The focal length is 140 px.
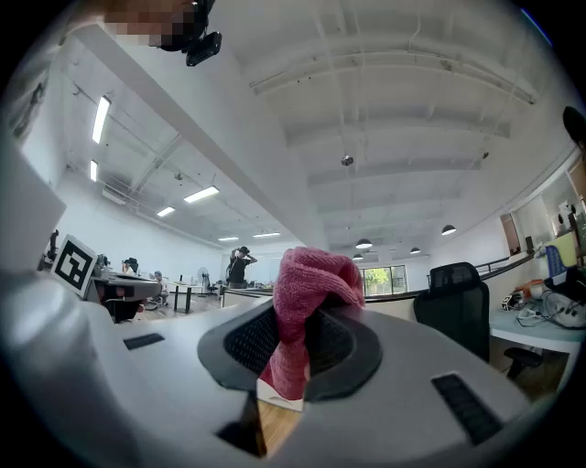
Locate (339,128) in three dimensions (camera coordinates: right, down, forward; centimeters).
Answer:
(81.3, -185.4, 213.4)

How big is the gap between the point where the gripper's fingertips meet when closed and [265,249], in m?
6.24

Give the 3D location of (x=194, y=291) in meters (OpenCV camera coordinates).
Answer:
(-3.793, 2.337, 4.323)

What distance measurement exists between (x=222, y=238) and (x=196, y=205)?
2.36 m

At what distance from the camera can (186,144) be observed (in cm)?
211.3

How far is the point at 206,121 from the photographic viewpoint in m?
0.85

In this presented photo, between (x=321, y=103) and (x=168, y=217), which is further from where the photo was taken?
(x=168, y=217)

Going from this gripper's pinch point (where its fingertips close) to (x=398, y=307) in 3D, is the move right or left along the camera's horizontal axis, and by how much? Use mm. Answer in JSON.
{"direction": "right", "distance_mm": 611}

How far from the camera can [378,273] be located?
553.4 cm

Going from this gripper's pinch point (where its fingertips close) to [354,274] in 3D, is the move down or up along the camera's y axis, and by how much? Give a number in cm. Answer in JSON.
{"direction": "up", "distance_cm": 1.9}

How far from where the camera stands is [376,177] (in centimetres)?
314.7

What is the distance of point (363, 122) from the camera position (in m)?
1.95

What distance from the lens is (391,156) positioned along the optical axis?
2577 mm

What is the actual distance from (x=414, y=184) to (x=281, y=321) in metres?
4.76

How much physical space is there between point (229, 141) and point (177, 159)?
2711mm

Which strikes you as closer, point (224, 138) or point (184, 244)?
point (224, 138)

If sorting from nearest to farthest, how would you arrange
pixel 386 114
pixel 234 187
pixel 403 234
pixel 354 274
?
1. pixel 354 274
2. pixel 386 114
3. pixel 234 187
4. pixel 403 234

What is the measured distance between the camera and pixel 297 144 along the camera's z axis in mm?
2360

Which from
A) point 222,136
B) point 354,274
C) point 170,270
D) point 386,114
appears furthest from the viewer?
point 170,270

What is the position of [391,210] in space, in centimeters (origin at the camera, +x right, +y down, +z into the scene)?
(339.1, -66.6, 426.0)

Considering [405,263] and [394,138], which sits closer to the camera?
[394,138]

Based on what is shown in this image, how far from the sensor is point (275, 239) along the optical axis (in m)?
6.09

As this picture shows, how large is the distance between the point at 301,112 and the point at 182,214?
574.6cm

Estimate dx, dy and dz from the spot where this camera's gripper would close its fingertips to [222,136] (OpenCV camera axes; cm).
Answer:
(-64.8, -89.3, 91.9)

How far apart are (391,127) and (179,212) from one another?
7144 mm

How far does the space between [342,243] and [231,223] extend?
5.22 m

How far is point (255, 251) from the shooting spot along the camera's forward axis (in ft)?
20.30
